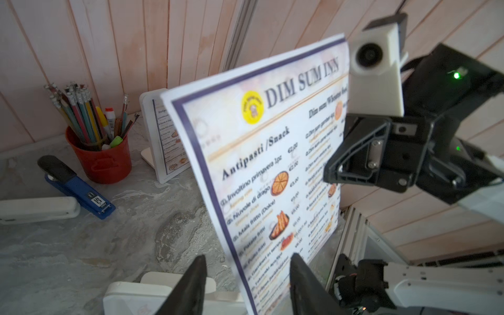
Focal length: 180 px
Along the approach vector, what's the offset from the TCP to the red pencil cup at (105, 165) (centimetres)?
24.5 centimetres from the fingertips.
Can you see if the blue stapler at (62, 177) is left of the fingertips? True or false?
True
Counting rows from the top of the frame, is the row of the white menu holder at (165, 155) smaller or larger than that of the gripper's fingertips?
The row number is smaller for the white menu holder at (165, 155).
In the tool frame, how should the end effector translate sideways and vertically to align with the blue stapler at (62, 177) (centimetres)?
Aligning the claw with the blue stapler at (62, 177) in the end effector's frame takes 34.6 centimetres to the left and 8.6 centimetres down.
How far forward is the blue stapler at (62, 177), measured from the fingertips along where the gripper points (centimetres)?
Approx. 21.9 centimetres.
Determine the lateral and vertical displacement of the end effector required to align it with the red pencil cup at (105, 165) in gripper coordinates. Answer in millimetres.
To center the red pencil cup at (105, 165) on the tool axis, the gripper moves 279 millimetres to the left and 77 millimetres down.
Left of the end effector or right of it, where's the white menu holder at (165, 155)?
Left!
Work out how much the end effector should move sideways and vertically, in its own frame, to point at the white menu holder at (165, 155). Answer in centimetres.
Shift 18.8 centimetres to the left and 8.5 centimetres down.
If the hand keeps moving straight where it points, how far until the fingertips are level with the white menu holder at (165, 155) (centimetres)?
Something like 30.4 centimetres.
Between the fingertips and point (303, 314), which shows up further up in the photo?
In the photo, the fingertips appear further up.
